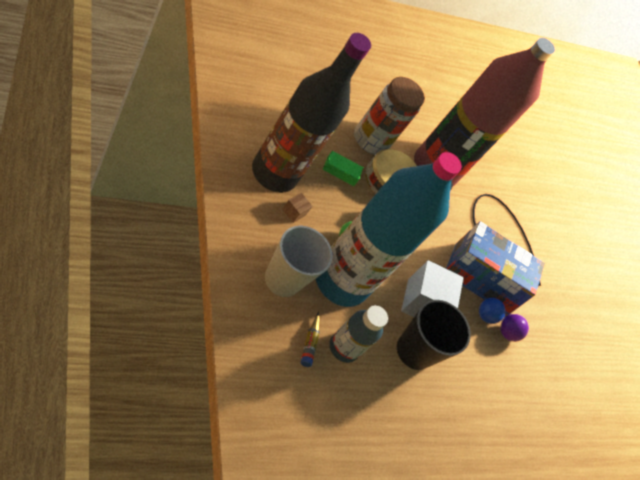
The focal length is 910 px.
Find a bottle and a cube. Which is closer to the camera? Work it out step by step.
Bottle: pixel (388, 230), depth ≈ 114.9 cm
Cube: pixel (431, 287), depth ≈ 131.0 cm
Compare the depths: 114.9 < 131.0
Answer: bottle
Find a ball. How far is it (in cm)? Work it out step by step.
Pixel: (514, 327)
Endpoints: (500, 328), (528, 328)
Size in the image = 528 - 500 = 28 px
True size ≈ 4.1 cm
Distance from the camera = focal length × true size / size in the image = 910 × 4.1 / 28 = 133.2 cm
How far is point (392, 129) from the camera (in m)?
1.417
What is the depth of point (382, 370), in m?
1.279
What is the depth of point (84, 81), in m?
0.985
